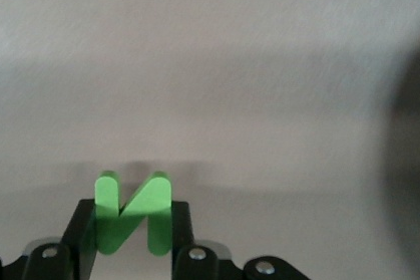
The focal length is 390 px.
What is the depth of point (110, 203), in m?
0.150
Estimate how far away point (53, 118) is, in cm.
18.2
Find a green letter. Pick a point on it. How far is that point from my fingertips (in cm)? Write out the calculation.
Where the fingertips would meet: at (133, 234), depth ~ 16.4 cm
Green letter: at (129, 211), depth ~ 15.0 cm
Forward = object depth - fingertip depth = 15.0 - 16.4 = -1.4 cm
Right of the fingertips ~ 0.0 cm
Down from the fingertips ~ -1.5 cm
Distance = sqrt(forward**2 + right**2 + down**2) = sqrt((-1.4)**2 + 0.0**2 + (-1.5)**2) = 2.1 cm
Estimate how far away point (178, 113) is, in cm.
17.9
